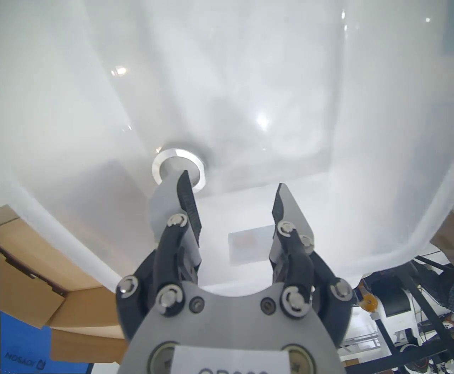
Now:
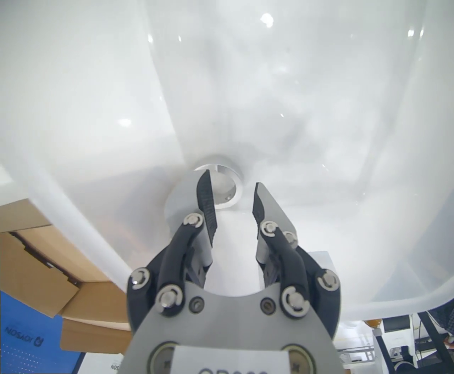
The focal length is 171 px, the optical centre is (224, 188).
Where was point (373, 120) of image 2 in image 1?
[320, 93]
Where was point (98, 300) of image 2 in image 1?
[85, 307]
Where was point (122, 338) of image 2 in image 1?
[115, 346]
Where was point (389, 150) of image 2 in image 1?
[343, 122]
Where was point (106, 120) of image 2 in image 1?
[64, 117]
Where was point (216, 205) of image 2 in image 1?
hidden
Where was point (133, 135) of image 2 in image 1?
[92, 129]
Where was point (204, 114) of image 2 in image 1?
[156, 102]
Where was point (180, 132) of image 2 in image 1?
[136, 122]
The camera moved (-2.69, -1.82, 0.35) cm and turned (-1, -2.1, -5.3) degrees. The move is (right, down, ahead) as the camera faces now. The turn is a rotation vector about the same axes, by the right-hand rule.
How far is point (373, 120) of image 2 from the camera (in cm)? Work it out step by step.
In image 1: (320, 93)
Lens distortion: too large to triangulate
Depth ≈ 12.5 cm
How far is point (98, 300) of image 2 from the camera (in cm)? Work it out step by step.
In image 1: (85, 307)
Lens distortion: too large to triangulate
Depth ≈ 27.0 cm
